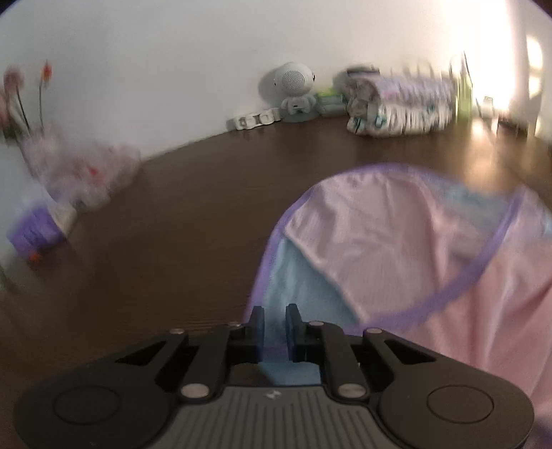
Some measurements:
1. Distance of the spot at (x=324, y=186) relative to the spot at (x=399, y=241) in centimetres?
10.3cm.
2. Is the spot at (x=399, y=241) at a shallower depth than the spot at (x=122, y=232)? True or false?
True.
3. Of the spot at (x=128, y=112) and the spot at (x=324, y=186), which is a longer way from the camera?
The spot at (x=128, y=112).
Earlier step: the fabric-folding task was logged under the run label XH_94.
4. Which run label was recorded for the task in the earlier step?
The run label recorded in the earlier step was XH_94.
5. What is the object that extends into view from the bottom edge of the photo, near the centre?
A black gripper
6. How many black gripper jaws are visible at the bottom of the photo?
Two
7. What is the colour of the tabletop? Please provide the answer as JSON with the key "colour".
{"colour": "brown"}
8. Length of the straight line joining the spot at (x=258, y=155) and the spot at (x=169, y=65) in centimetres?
35.5cm.
